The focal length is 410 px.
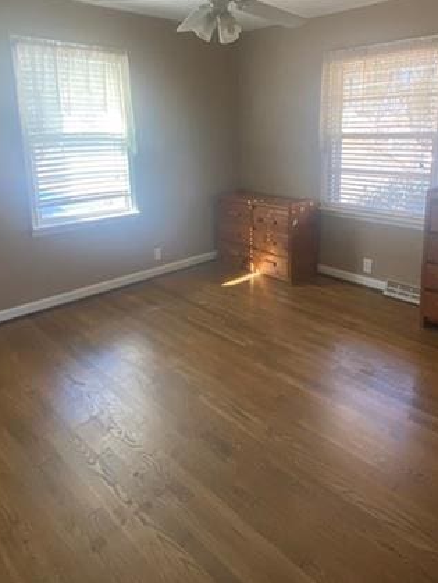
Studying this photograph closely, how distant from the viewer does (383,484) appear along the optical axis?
6.13ft

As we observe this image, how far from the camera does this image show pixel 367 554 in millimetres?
1615

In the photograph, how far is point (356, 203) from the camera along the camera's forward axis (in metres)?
3.64

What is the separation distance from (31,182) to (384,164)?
115 inches

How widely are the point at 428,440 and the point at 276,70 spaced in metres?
3.47

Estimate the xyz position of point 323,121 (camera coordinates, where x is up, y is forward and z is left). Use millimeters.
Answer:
(1616, 3584, -987)

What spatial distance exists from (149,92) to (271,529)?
3.47 meters

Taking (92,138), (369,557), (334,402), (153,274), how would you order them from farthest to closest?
(153,274), (92,138), (334,402), (369,557)

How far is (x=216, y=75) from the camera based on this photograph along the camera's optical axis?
4.06 m

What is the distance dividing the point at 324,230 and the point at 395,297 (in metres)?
0.93

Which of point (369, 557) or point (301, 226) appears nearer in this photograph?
point (369, 557)

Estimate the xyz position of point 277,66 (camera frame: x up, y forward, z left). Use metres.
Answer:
(2.30, 3.80, -0.59)

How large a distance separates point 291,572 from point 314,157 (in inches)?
127

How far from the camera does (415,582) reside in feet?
4.99

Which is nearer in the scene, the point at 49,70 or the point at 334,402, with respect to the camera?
the point at 334,402

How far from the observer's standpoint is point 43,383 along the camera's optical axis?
2.72 meters

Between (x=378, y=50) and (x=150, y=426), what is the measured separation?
3.21 meters

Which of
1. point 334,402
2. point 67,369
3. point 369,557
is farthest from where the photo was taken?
point 67,369

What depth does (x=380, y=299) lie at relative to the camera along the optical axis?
355 cm

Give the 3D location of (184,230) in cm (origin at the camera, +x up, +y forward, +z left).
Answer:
(70, 438, 35)

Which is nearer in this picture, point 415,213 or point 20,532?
point 20,532

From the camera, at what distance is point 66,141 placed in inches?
132

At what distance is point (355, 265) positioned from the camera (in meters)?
3.83
